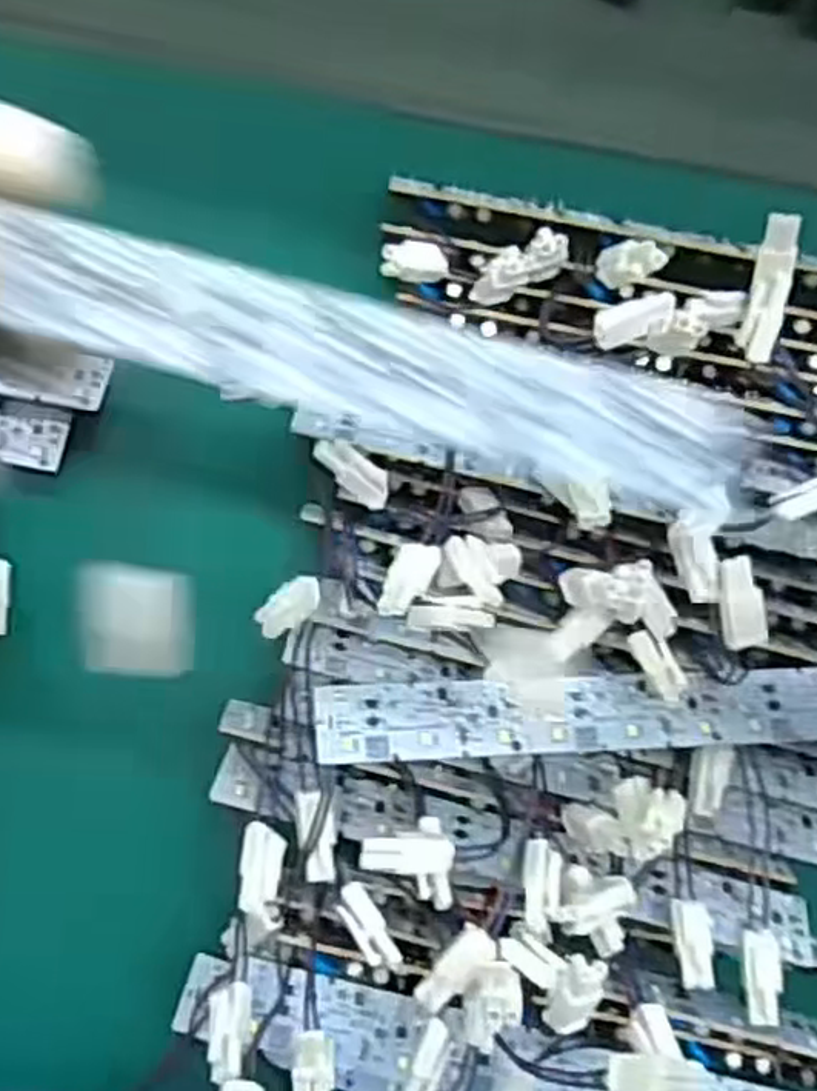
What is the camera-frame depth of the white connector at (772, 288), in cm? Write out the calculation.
Edges: (790, 214), (750, 365)
Real size across the view: about 4.6 cm
Size in the image = sqrt((790 - 750)^2 + (365 - 214)^2) = 156 px
Focal length: about 1000 px
Distance from the camera = focal length * real size / size in the image = 1000 * 4.6 / 156 = 29.5 cm
